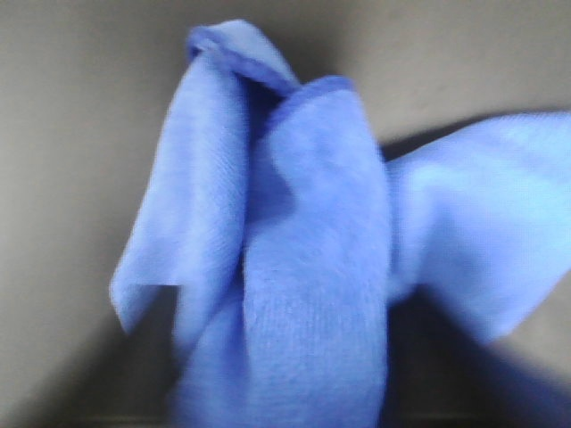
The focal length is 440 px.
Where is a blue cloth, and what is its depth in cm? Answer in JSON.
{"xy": [312, 223], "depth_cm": 11.7}
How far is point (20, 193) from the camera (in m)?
0.143
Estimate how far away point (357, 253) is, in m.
0.113
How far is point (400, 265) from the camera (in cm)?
12.5
